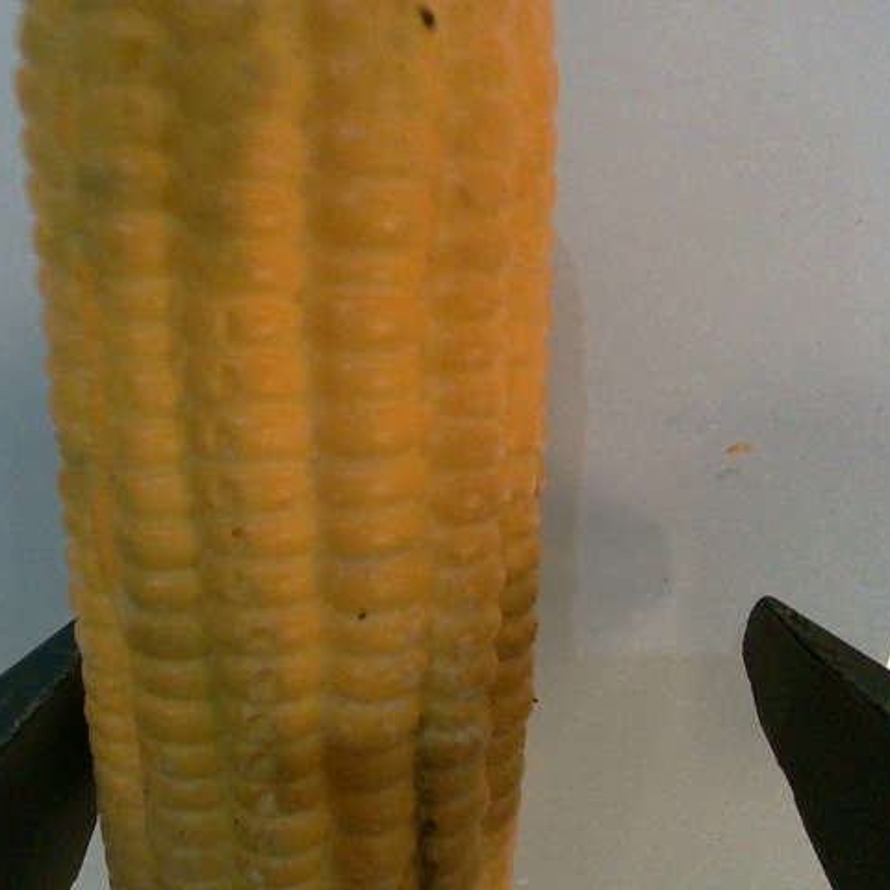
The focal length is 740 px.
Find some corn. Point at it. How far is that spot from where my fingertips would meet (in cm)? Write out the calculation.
Where the fingertips would meet: pixel (438, 619), depth ≈ 10.0 cm
Corn: pixel (292, 199), depth ≈ 5.7 cm
Forward = object depth - fingertip depth = 5.7 - 10.0 = -4.3 cm
Right of the fingertips ≈ -1.5 cm
Down from the fingertips ≈ -4.2 cm
Total distance = sqrt(forward^2 + right^2 + down^2) = sqrt((-4.3)^2 + (-1.5)^2 + (-4.2)^2) = 6.2 cm
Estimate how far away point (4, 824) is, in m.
0.067
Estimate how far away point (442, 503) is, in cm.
6.5
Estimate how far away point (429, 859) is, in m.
0.071
